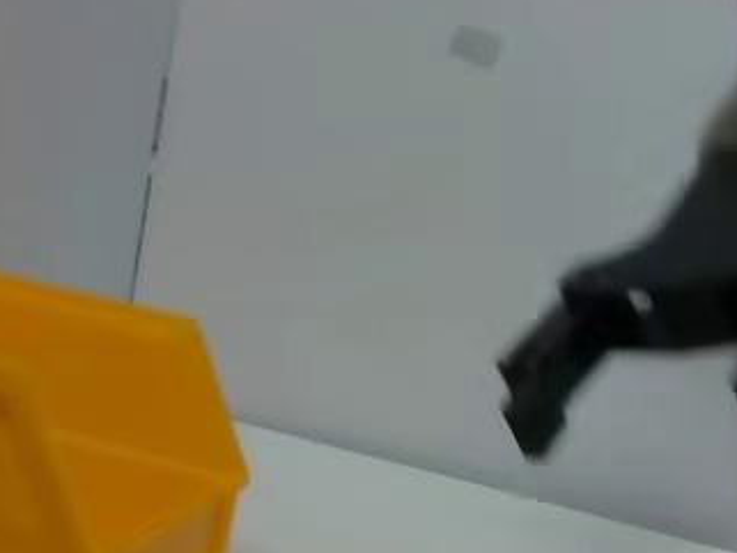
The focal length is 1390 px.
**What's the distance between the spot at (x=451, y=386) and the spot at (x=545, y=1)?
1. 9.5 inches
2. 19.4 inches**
1.

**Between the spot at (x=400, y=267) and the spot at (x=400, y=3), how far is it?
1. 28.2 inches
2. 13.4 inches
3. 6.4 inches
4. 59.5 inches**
3.

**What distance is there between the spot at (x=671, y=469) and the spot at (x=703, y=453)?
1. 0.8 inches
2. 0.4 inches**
1.

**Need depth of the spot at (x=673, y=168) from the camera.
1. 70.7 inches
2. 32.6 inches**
2.

